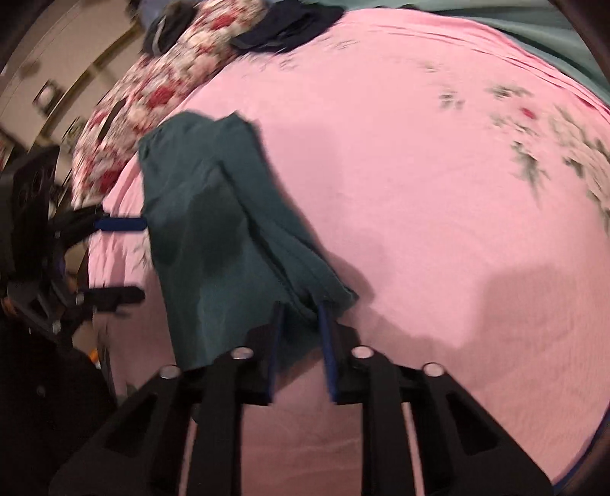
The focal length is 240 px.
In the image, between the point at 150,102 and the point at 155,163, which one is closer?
the point at 155,163

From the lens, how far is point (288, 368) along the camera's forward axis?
13.8cm

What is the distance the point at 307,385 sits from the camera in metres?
0.133

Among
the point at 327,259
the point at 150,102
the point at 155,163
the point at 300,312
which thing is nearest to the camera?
the point at 300,312

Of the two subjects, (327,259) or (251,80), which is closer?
(327,259)

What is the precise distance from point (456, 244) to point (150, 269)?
303 mm

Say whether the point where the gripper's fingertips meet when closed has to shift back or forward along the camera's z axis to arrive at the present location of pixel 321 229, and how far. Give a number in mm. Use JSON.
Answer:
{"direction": "forward", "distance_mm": 47}

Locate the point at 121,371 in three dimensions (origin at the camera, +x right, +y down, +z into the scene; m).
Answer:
(-0.214, 0.144, 0.185)

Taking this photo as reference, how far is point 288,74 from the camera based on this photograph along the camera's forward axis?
11.83 inches

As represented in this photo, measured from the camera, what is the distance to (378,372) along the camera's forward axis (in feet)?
0.218

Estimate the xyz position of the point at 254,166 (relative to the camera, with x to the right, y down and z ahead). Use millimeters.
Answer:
(-46, -79, 211)

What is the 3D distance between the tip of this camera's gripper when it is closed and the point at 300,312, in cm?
0.2

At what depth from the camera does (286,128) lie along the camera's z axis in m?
0.241

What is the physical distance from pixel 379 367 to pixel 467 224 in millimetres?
126

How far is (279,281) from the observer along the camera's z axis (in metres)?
0.140

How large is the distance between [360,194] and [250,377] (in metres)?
0.151

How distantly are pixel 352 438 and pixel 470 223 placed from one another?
0.537ft

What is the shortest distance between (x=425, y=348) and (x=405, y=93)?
0.248 meters

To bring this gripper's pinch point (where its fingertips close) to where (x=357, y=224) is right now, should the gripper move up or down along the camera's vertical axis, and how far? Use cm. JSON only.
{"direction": "up", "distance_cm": 5.4}

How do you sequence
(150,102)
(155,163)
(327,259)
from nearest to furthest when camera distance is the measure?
(327,259) < (155,163) < (150,102)

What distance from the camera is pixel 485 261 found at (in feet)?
0.399

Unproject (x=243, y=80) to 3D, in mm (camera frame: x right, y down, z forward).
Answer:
(-115, -324, 355)

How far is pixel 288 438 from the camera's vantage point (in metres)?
0.119

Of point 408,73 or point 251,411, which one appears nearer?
point 251,411

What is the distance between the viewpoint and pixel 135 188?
1.145 ft

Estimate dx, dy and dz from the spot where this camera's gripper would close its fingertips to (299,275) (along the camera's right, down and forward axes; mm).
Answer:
(-3, -21, 10)

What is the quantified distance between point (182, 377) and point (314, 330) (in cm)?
8.4
